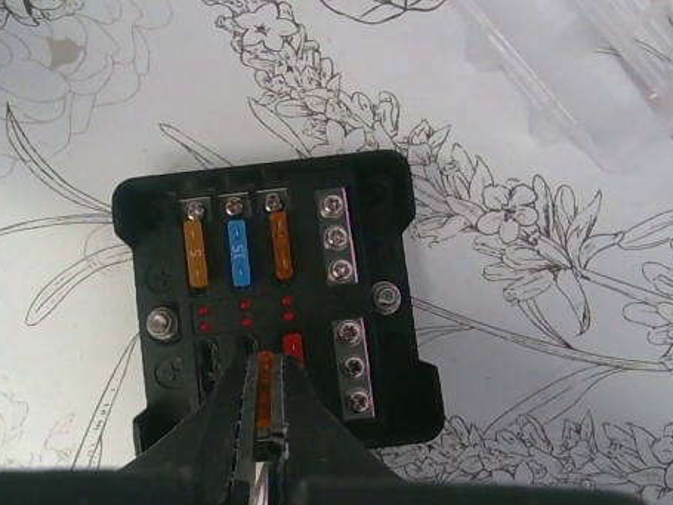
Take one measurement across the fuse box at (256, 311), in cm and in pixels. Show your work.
Physical span ≈ 8.1 cm
Opposite edges: (139, 323), (410, 296)
Span in pixels = √((410 - 139)² + (323 - 296)²) = 272 px
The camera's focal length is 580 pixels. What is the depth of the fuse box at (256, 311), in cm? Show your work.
Distance = focal length · physical span / span in pixels = 580 · 8.1 / 272 = 17.3 cm
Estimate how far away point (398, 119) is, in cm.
20.5
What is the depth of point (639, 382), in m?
0.197
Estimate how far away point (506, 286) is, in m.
0.200
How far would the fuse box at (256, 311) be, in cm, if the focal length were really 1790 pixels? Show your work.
Distance = focal length · physical span / span in pixels = 1790 · 8.1 / 272 = 53.3 cm
